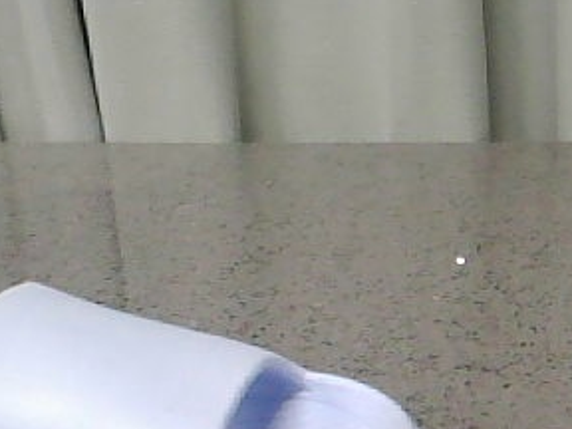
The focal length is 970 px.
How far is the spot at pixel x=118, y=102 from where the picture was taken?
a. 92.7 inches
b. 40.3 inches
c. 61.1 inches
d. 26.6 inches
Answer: d.
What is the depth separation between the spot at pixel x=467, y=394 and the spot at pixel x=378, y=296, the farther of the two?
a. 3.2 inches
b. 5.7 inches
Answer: a.
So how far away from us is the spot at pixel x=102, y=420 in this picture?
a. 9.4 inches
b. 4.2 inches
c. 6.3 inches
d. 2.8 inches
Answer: a.
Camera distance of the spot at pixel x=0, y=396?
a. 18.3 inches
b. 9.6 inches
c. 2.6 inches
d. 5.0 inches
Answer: b.
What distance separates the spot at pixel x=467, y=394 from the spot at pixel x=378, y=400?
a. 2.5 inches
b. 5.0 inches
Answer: a.
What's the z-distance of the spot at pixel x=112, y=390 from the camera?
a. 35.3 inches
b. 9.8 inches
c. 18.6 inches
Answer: b.
